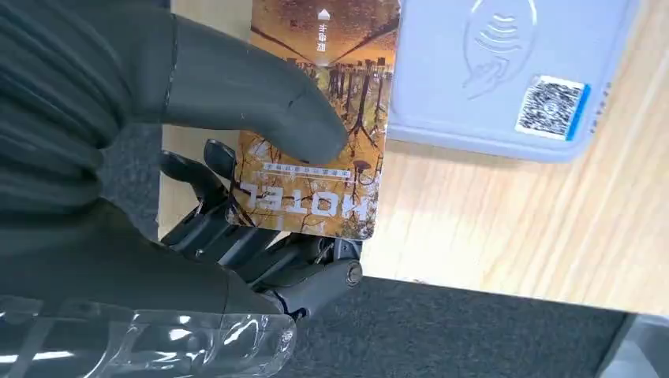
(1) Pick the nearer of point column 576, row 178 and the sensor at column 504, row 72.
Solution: The sensor at column 504, row 72 is nearer.
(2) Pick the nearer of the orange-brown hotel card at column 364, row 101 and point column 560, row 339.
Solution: The orange-brown hotel card at column 364, row 101 is nearer.
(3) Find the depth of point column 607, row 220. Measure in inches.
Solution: I'd say 7.2 inches.
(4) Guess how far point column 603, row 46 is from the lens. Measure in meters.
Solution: Around 0.131 meters.
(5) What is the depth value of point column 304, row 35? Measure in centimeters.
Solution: Approximately 12.5 centimeters.
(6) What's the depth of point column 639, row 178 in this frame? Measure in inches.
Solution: 7.0 inches or so.
